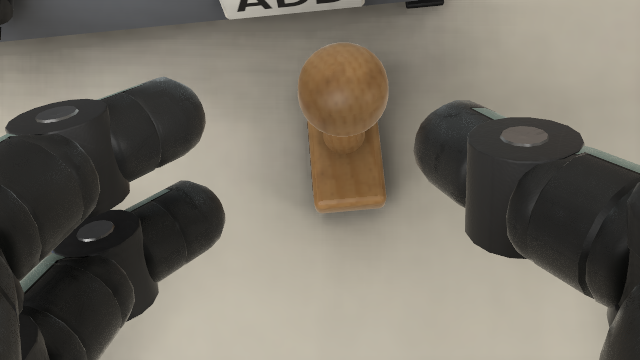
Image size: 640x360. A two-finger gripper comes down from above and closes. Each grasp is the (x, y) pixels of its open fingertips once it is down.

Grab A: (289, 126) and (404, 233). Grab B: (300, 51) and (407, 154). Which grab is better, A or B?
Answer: B

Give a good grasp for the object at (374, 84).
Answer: [[272, 112], [413, 107]]

